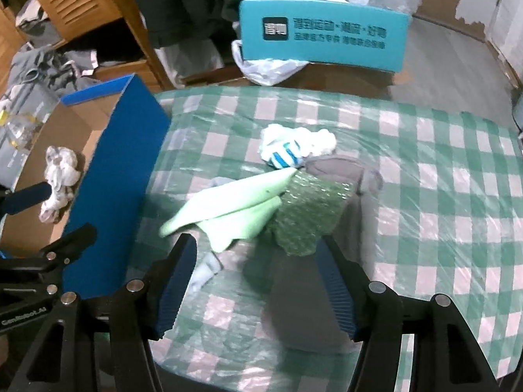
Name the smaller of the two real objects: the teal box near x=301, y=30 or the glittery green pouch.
glittery green pouch

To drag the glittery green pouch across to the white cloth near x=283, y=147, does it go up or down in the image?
up

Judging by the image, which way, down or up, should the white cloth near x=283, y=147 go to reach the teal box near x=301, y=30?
up

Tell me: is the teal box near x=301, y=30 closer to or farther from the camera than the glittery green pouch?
farther

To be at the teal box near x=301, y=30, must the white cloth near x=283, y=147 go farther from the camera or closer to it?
farther

